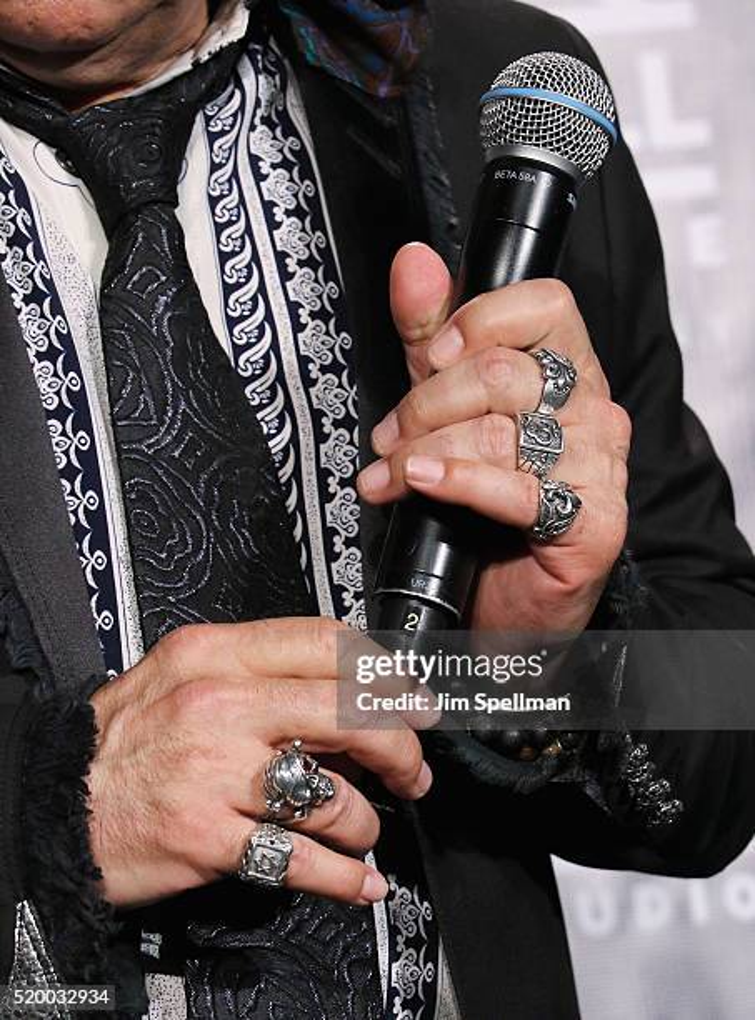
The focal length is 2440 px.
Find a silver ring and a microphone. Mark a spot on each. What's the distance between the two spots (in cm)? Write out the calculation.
Silver ring: pixel (295, 784), depth ~ 86.5 cm
Microphone: pixel (495, 254), depth ~ 90.6 cm
Offset across the image ~ 20.6 cm
Depth offset = 90.6 - 86.5 = 4.1 cm
Distance = sqrt(offset across the image**2 + depth offset**2) = sqrt(20.6**2 + 4.1**2) = 21.0 cm
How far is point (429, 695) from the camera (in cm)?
90.0
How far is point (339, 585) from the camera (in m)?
1.037
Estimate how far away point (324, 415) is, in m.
1.059
